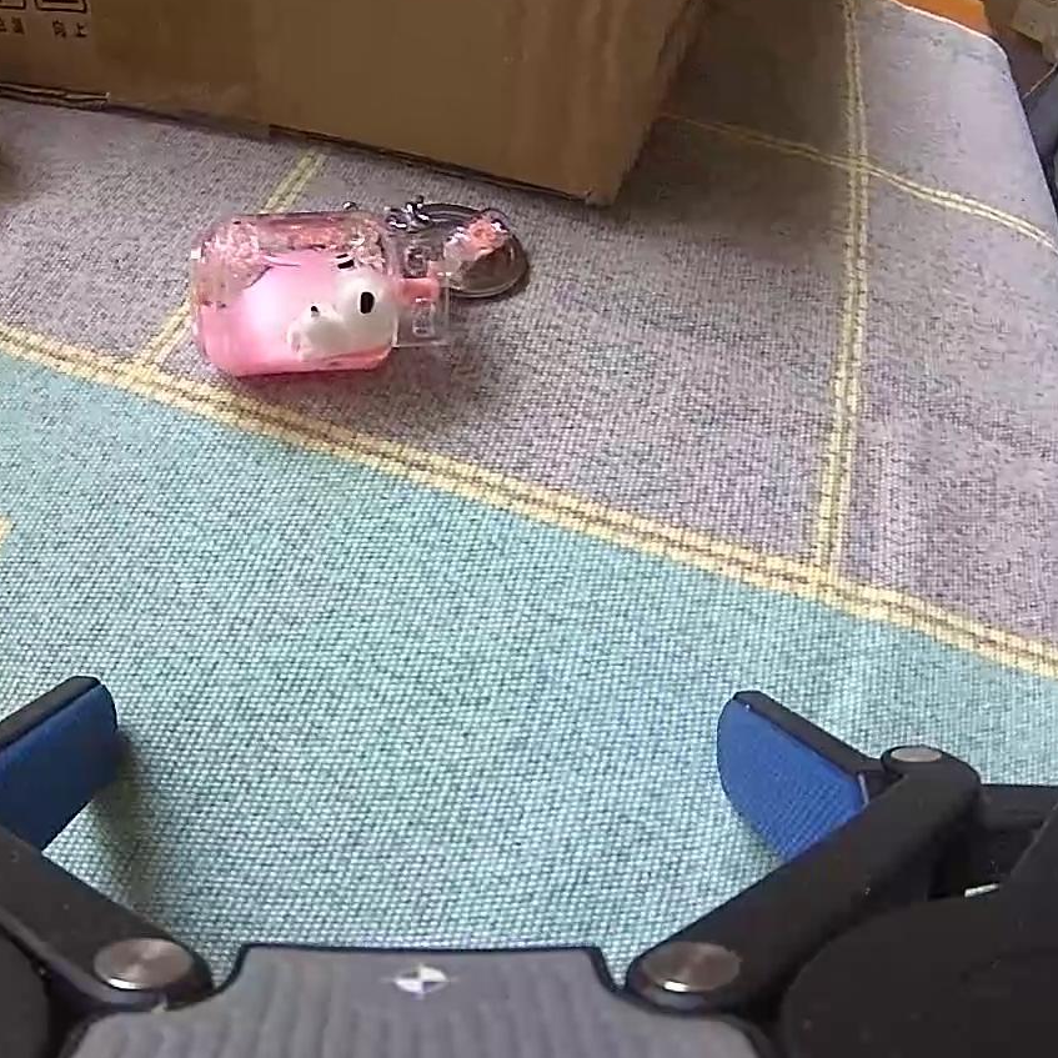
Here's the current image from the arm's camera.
Prompt: In a horizontally flipped print of this photo, which half, right or left, should you tell a friend to check for the pink keychain?
Response: right

Prompt: After flipping this image so top swaps with bottom, is the pink keychain on the left or right?
Response: left

